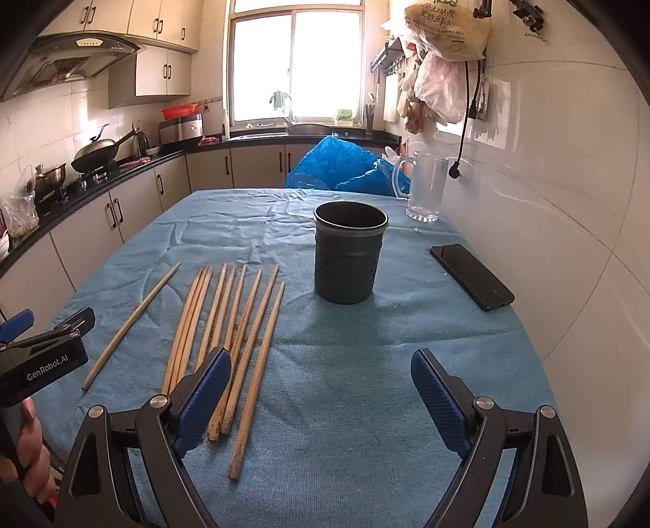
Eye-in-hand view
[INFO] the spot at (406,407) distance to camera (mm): 188
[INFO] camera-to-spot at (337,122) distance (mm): 1741
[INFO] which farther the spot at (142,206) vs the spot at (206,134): spot at (206,134)
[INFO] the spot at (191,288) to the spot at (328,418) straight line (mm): 234
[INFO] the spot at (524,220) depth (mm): 375
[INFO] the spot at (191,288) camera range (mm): 297
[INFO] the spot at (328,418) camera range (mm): 180
